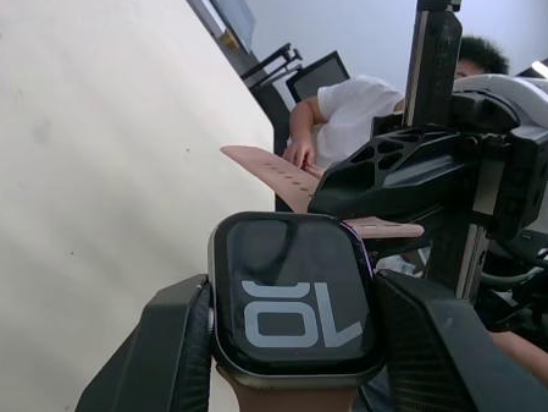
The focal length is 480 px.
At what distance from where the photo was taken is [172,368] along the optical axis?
0.063m

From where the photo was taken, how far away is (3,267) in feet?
0.542

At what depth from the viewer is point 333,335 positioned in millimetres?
89

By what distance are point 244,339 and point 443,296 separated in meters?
0.036

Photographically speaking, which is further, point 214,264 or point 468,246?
point 468,246

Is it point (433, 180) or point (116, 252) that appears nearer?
point (433, 180)

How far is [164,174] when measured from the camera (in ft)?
0.971

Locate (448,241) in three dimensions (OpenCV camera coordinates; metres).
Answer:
(0.062, 0.013, 0.171)

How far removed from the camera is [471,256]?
0.170 metres

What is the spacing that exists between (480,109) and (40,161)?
0.178 meters

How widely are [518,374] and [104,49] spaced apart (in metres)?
0.309

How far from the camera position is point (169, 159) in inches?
12.24

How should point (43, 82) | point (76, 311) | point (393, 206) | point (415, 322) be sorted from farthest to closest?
point (43, 82) > point (76, 311) > point (393, 206) > point (415, 322)

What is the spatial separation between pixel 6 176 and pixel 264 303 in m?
0.145

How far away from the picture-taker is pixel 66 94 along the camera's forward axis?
0.250 metres

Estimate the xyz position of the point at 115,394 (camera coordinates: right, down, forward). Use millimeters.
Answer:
(-21, 25, 61)

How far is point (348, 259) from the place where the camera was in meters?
0.103

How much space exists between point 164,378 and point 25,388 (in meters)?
0.115

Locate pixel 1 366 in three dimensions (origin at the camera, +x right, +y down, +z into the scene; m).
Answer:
(-0.087, 0.051, 0.146)

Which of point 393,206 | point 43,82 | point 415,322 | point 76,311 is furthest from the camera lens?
point 43,82

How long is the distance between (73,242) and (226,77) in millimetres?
345

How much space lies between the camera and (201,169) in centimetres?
34.5

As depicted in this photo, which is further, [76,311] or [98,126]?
[98,126]
